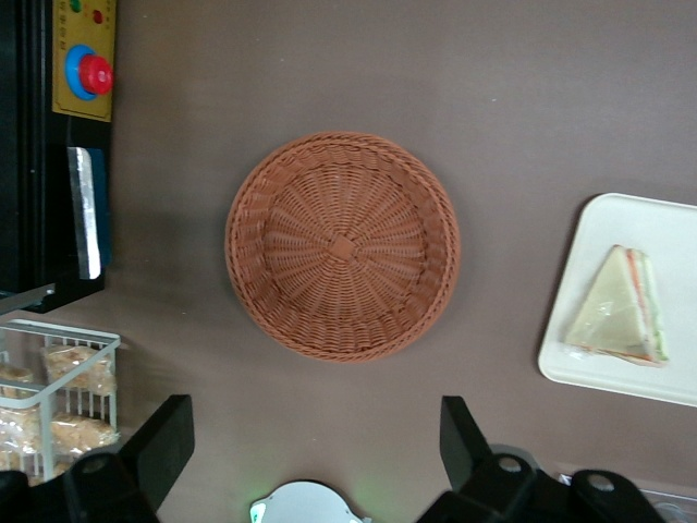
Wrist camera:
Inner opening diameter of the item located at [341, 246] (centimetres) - 27.4 cm
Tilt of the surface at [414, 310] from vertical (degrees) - 31°
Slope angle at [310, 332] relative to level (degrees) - 48°
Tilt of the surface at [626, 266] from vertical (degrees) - 84°
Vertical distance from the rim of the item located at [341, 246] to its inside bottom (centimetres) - 4.5 cm
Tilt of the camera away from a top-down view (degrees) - 15°
